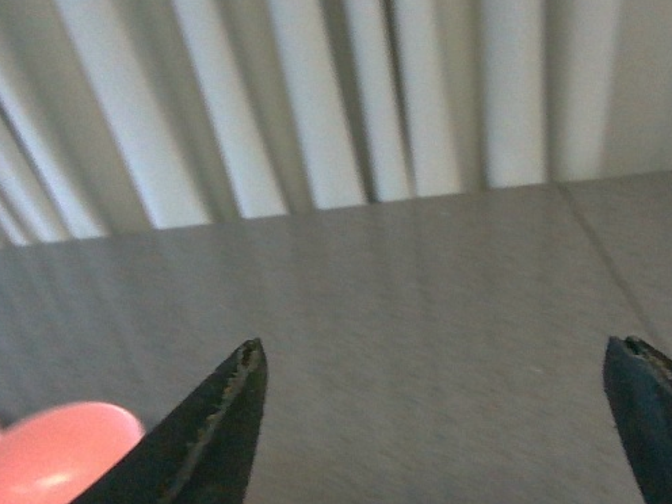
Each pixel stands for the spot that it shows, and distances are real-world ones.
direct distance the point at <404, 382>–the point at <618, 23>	17.8 inches
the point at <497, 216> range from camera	25.1 inches
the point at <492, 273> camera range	21.6 inches
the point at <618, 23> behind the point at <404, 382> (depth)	4.4 inches
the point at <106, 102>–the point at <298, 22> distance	9.8 inches
